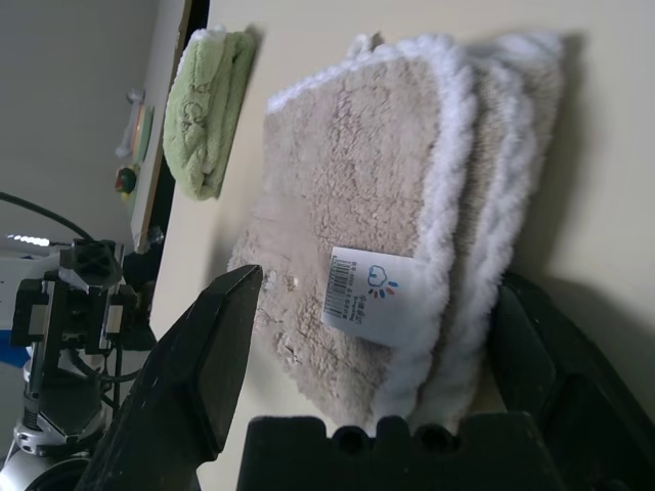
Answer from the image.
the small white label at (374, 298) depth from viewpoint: 12 cm.
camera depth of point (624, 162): 9 cm.
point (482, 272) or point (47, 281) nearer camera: Point (482, 272).
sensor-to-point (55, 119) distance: 174 cm.
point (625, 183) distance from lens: 9 cm.
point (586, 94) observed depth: 10 cm.
